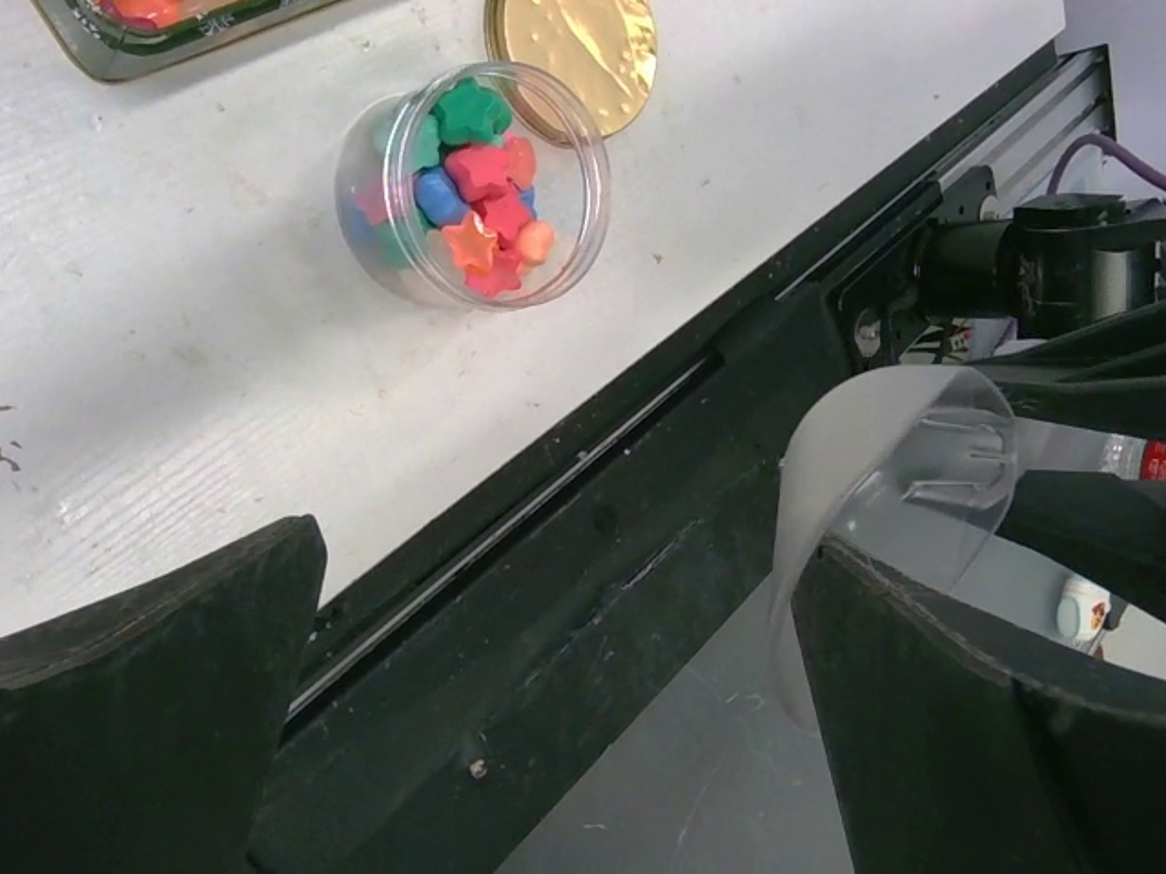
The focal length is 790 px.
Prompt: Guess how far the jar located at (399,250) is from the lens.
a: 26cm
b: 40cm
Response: a: 26cm

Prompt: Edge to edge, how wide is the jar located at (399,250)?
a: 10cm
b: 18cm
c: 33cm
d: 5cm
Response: a: 10cm

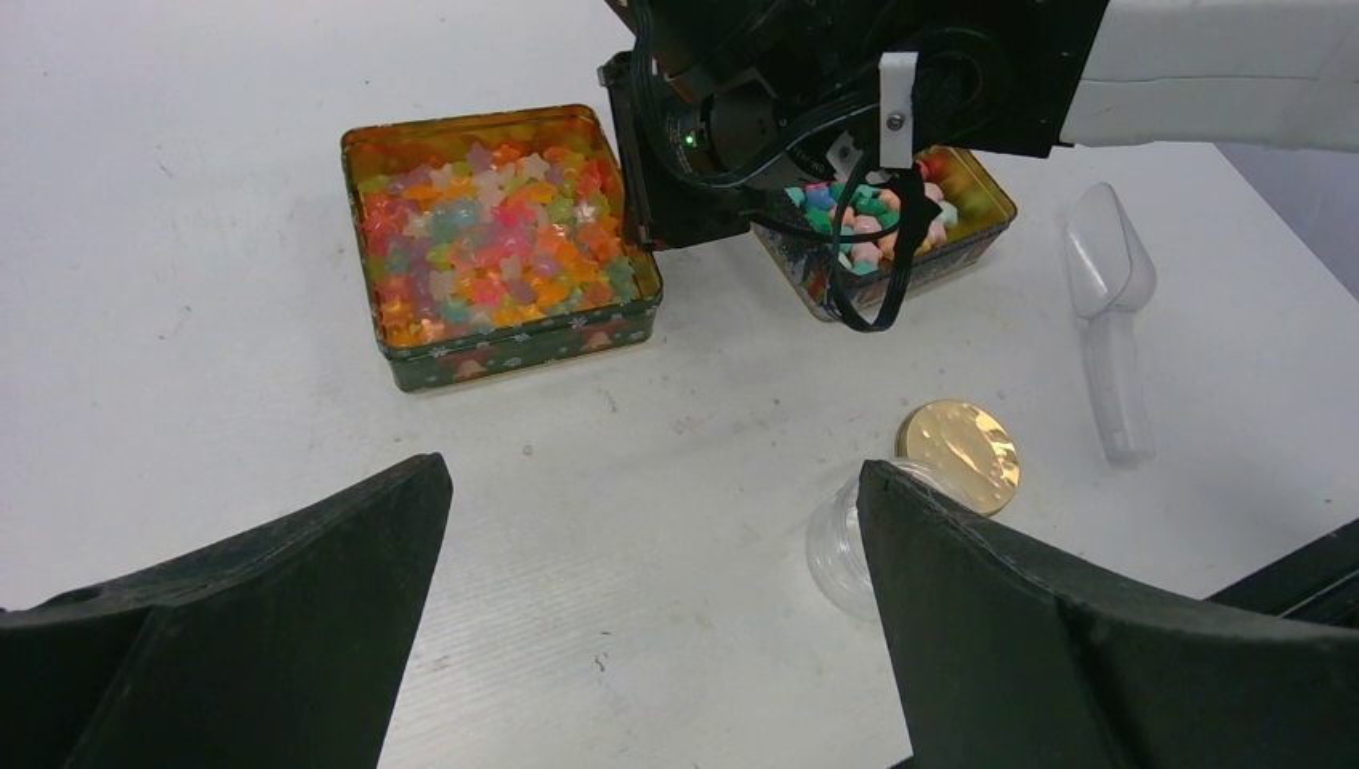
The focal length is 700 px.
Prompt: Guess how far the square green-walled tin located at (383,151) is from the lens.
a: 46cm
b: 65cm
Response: a: 46cm

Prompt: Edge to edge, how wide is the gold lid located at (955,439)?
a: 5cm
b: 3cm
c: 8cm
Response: c: 8cm

